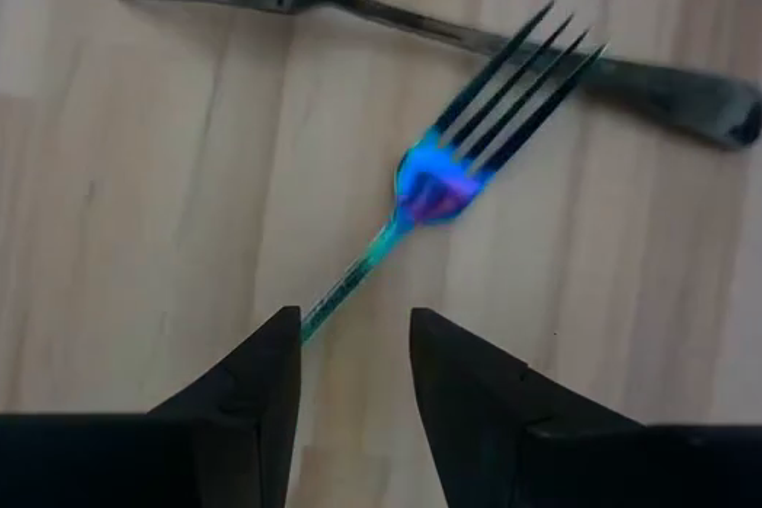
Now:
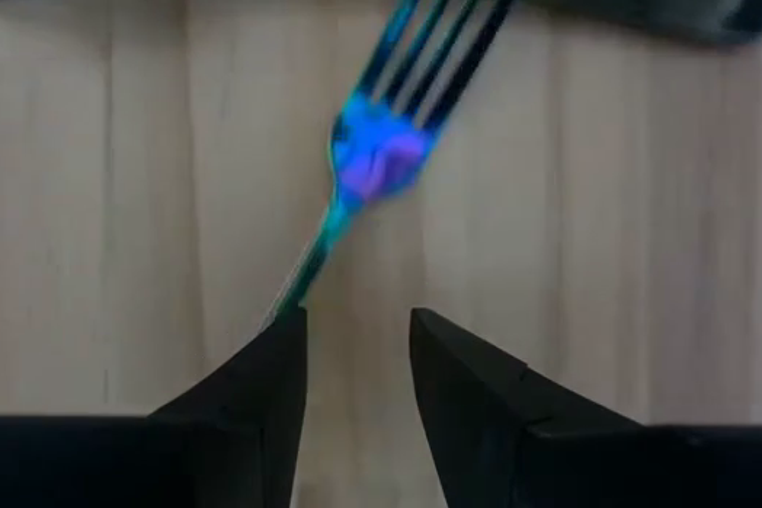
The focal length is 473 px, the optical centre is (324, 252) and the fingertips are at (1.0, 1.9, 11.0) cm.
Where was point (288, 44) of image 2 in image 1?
[371, 81]
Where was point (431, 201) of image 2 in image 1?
[459, 239]
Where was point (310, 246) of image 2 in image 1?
[358, 261]
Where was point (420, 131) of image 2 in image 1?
[477, 173]
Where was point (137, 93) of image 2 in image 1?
[237, 98]
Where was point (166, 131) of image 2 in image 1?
[255, 135]
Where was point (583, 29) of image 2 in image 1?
[609, 117]
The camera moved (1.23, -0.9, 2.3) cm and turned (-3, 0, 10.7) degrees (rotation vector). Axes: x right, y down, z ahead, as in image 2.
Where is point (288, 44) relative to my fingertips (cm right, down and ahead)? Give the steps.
Same point in image 1: (371, 81)
Lens distortion: small
Without the rotation = (371, 81) rotated by (3, 0, -10.7) degrees = (336, 47)
Parallax in x = 336 - 288 = 48 px
Pixels from centre = 336 - 324 = 12 px
Depth = (focal length * move right - pixels from centre * move ahead) / parallax = (473 * 1.23 - 12 * 2.3) / 48 = (581.79 - 27.6) / 48 = 554.19 / 48 = 11.5 cm
Right of the camera = (x - centre x) * depth / focal length = (288 - 324) * 11.5 / 473 = -0.9 cm
Down from the camera = (y - centre y) * depth / focal length = (44 - 252) * 11.5 / 473 = -5.1 cm
Offset = (right, down, depth) - fingertips = (-0.9, -5.1, 11.5) - (1.0, 1.9, 11.0) = (-1.9, -7.0, 0.5) cm
Between the fingers? no
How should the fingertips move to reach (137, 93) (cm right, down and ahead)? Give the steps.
Same point in image 1: (237, 98)
Lens distortion: small
Without the rotation = (237, 98) rotated by (3, 0, -10.7) degrees = (206, 90)
Parallax in x = 206 - 137 = 69 px
Pixels from centre = 206 - 324 = -118 px
Depth = (focal length * move right - pixels from centre * move ahead) / parallax = (473 * 1.23 - (-118) * 2.3) / 69 = (581.79 - (-271.4)) / 69 = 853.19 / 69 = 12.4 cm
Right of the camera = (x - centre x) * depth / focal length = (137 - 324) * 12.4 / 473 = -4.9 cm
Down from the camera = (y - centre y) * depth / focal length = (93 - 252) * 12.4 / 473 = -4.2 cm
Offset = (right, down, depth) - fingertips = (-4.9, -4.2, 12.4) - (1.0, 1.9, 11.0) = (-5.9, -6.1, 1.4) cm
Between the fingers? no
